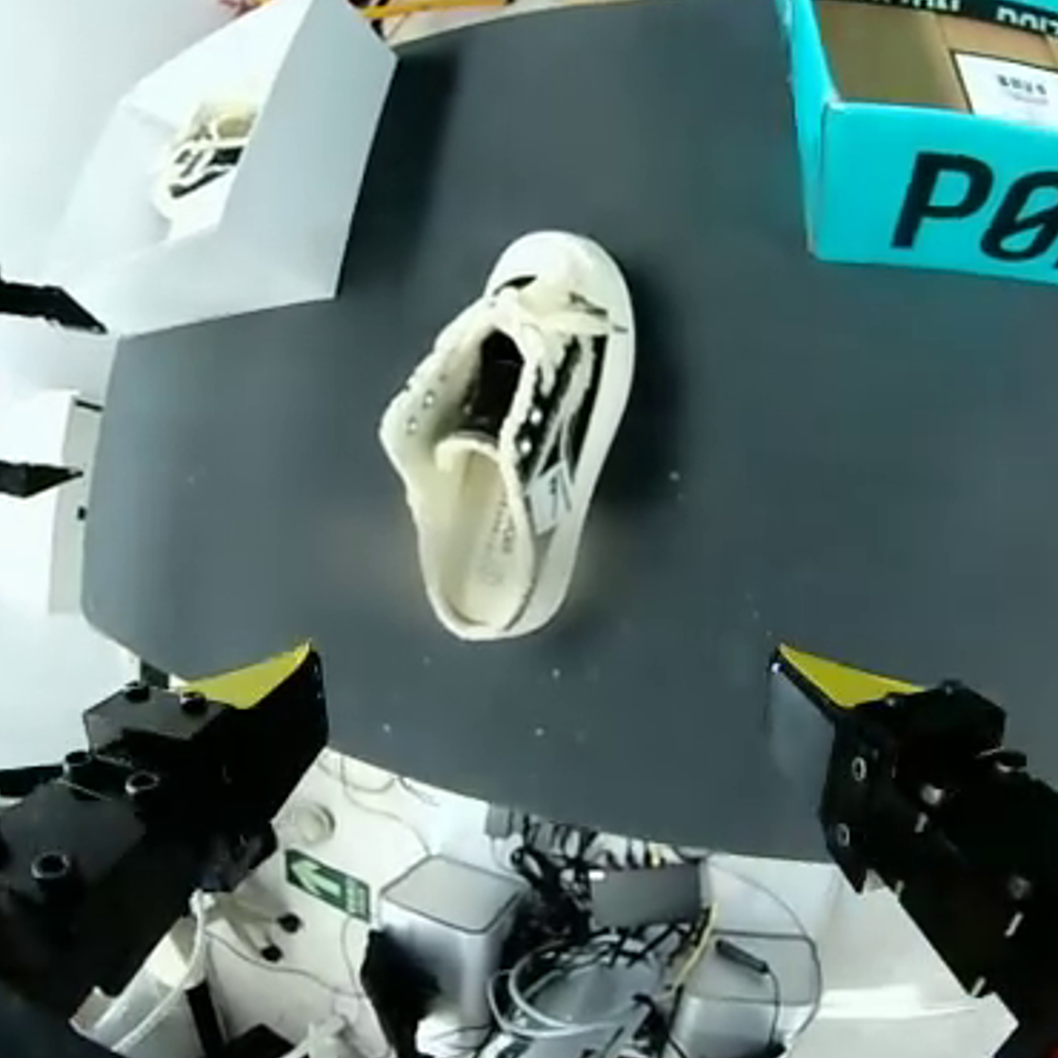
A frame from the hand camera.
[request] From the camera, which is not to the right of the other, the shoebox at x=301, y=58 or the shoe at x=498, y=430?
[reply] the shoebox
[request] From the middle of the image, which direction, right or left, should a sideways sweep go so that it reaches the border having never met the shoebox?
[reply] right
[request] If the items were numbered upward starting from the bottom of the picture, which of the shoebox or the shoe gets the larger number?
[reply] the shoebox
